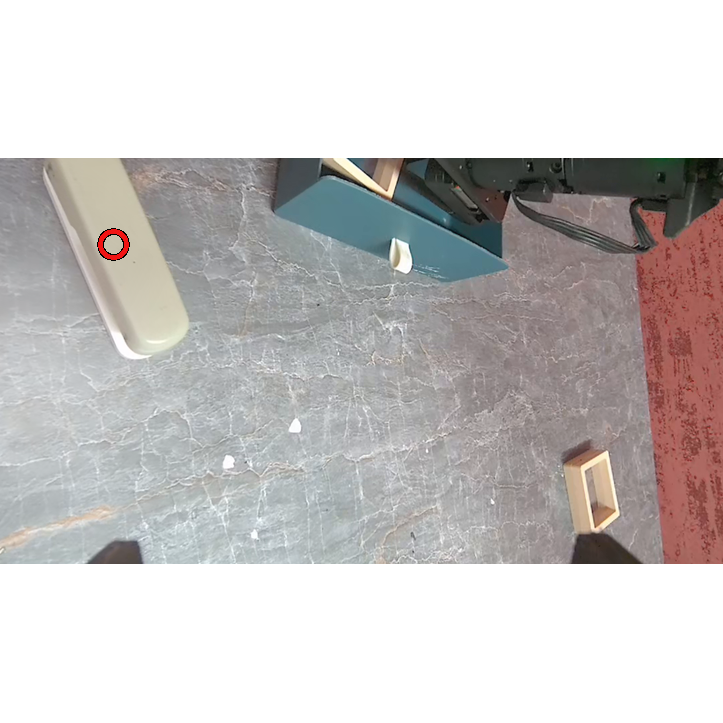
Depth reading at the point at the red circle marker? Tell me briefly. Roughly 20.9 centimetres.
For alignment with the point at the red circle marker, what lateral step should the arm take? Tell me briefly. It comes to 11.3 centimetres left.
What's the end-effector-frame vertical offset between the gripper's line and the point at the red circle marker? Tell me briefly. Approximately 1.6 centimetres up.
